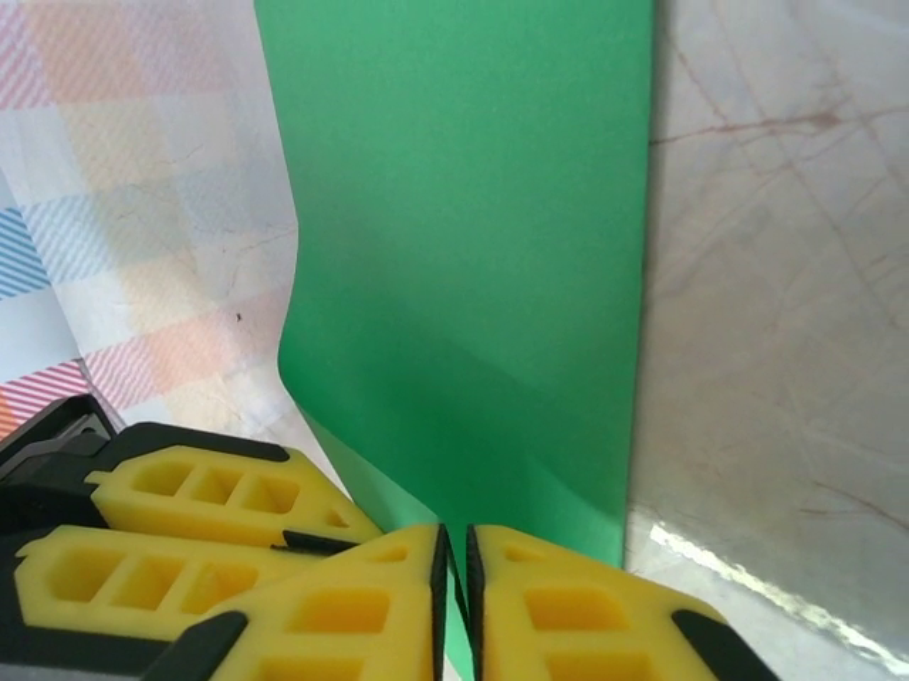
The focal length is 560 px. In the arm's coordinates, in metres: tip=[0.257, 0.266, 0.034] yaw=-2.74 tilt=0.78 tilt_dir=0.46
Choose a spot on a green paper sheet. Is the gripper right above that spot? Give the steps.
Green paper sheet: at (465, 135)
Spot straight below the gripper: (543, 481)
Gap right in the picture ≈ -0.021 m
Gap up in the picture ≈ 0.061 m
Picture right, in the arm's axes = (cos(yaw), sin(yaw)) = (cos(-2.74), sin(-2.74)) = (-0.920, -0.391)
Picture up, in the arm's axes = (-sin(yaw), cos(yaw)) = (0.391, -0.920)
Move = gap right * picture right + gap up * picture up = -0.021 * (-0.920, -0.391) + 0.061 * (0.391, -0.920) = (0.043, -0.048) m
New position = tip + move = (0.257, 0.266) + (0.043, -0.048) = (0.300, 0.218) m
Length of the move = sqrt(0.043^2 + (-0.048)^2) = 0.064 m
Lined up (within 0.02 m)? 0.064 >= 0.02, so no
